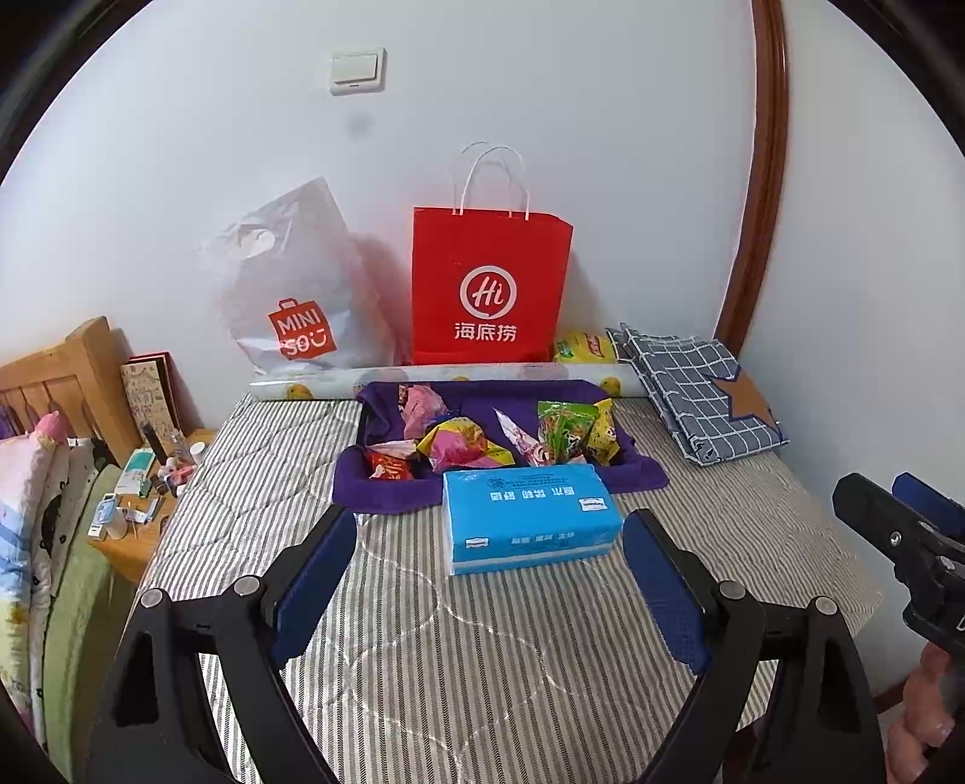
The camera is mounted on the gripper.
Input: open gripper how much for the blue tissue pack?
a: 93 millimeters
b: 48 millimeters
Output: a
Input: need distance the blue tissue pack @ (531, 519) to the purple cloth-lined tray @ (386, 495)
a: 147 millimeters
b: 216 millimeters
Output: a
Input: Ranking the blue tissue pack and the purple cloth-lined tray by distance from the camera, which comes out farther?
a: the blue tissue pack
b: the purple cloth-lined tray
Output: b
